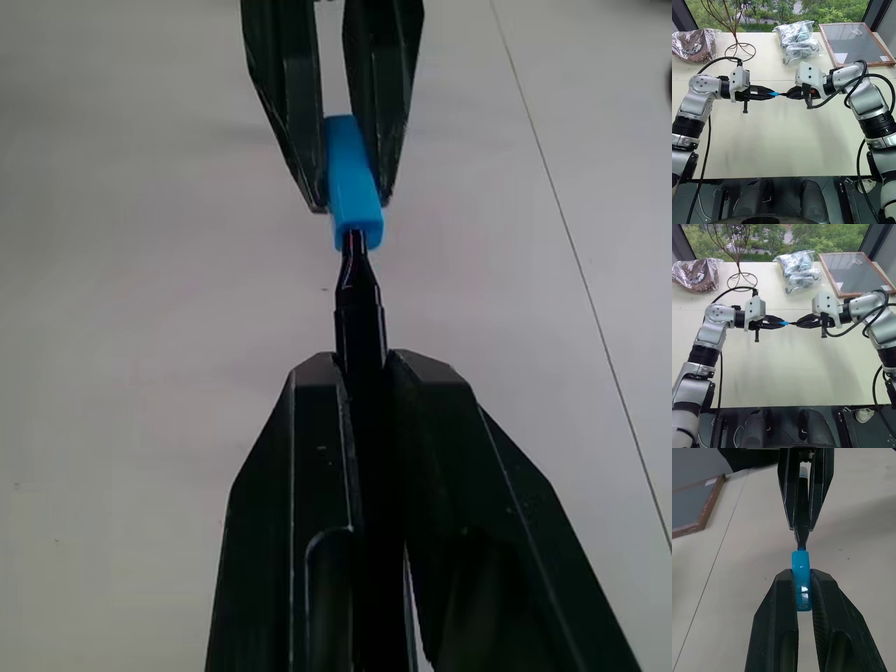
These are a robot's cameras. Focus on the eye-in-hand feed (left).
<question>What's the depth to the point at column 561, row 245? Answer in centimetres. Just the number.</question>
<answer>32.8</answer>
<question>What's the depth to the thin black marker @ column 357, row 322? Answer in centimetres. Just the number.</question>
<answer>9.7</answer>
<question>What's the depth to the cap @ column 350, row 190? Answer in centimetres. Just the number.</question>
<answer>11.4</answer>
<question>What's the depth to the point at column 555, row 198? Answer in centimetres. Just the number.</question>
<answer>34.7</answer>
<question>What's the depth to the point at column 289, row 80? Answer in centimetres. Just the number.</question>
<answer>11.6</answer>
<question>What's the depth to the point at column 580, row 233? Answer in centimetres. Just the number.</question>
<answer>33.7</answer>
